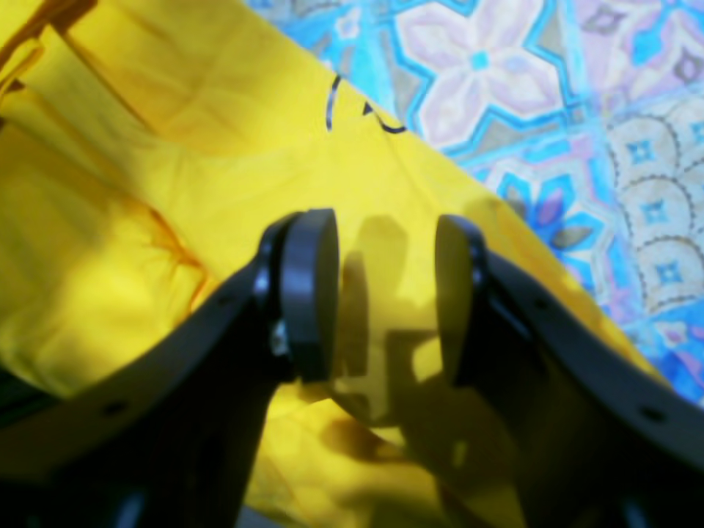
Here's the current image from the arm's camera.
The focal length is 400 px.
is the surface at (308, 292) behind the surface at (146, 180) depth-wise No
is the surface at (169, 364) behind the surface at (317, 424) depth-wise No
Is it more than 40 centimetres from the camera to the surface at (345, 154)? No
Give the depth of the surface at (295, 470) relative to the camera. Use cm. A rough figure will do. Roughly 19 centimetres
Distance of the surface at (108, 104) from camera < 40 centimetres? Yes
